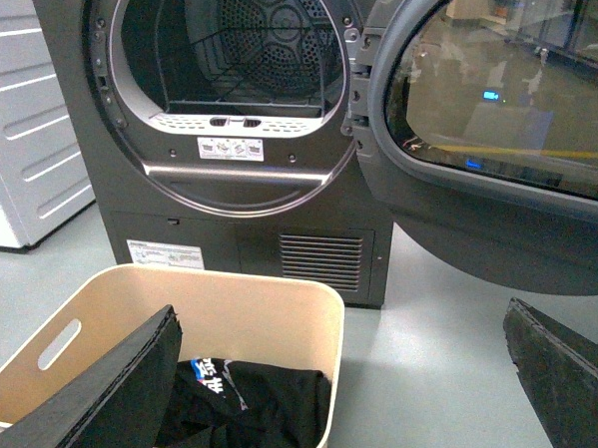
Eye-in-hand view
<question>Camera-to-surface at [136, 48] range?</question>
<answer>27.3 inches</answer>
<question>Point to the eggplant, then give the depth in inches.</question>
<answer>I can't tell, because I don't see any eggplant.</answer>
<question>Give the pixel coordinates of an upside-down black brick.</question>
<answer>I can't tell, because I don't see any upside-down black brick.</answer>
<question>What distance is there between the surface at [45, 28] and the surface at [321, 394]?</question>
<answer>27.0 inches</answer>
<question>Does the black garment fall at a range of less than 30 inches from the camera?</question>
<answer>yep</answer>
